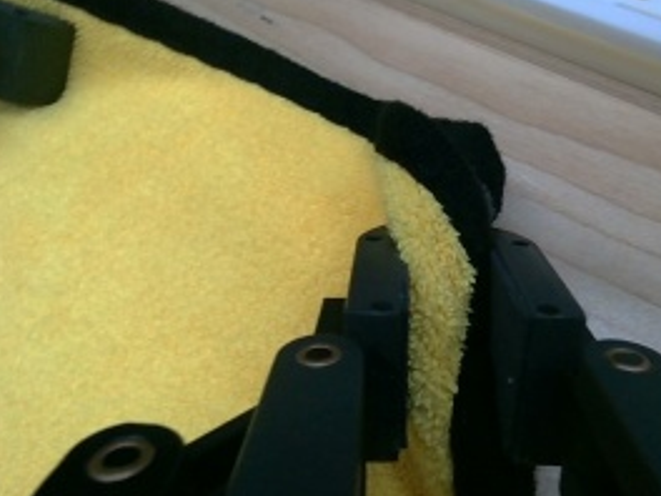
quick check: point (579, 407) or point (236, 113) closer to cam?
point (579, 407)

Depth-wise, which is further back, point (429, 43) or point (166, 231)?
point (429, 43)

Compare the depth of point (567, 13) and point (334, 256); which is closer to the camera?
point (334, 256)

distance camera point (21, 284)
Give it in inches. No need to be exact.
4

I want to know how far point (579, 407) is from point (334, 256). Give it in inches. No need to be exact.
2

